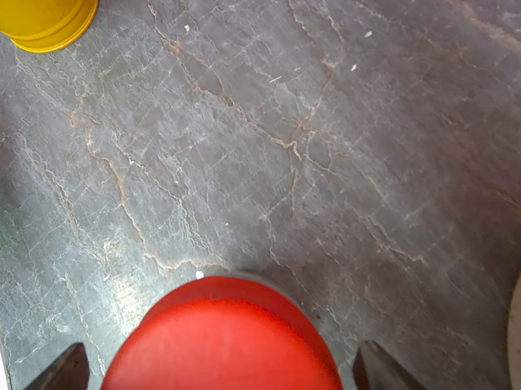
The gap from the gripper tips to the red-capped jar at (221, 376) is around 2.1 centimeters.
